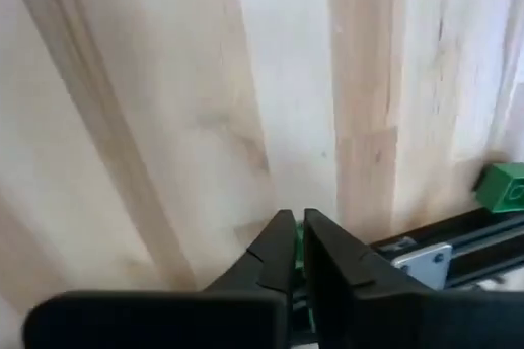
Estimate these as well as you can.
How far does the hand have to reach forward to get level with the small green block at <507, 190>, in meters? About 0.109 m
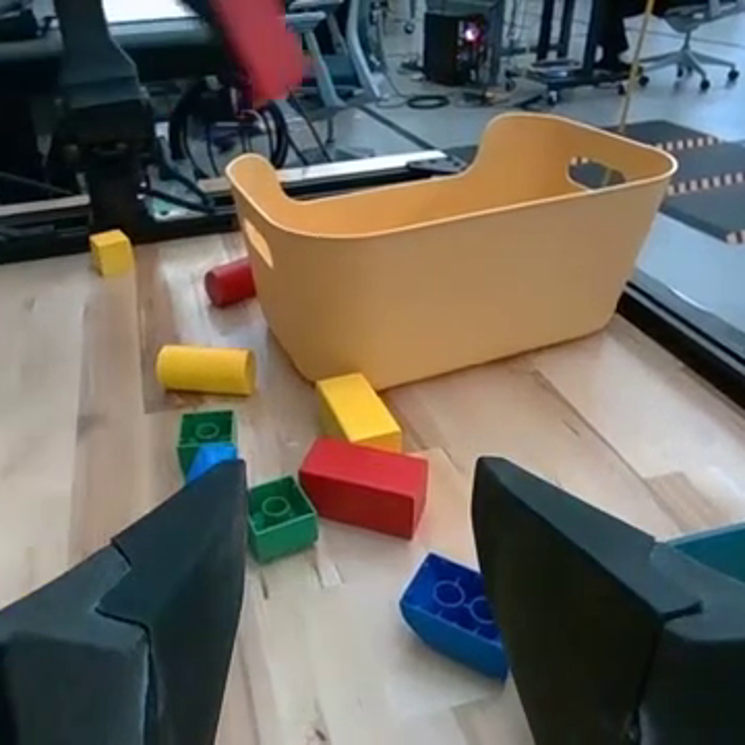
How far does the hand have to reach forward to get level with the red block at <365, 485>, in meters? About 0.190 m
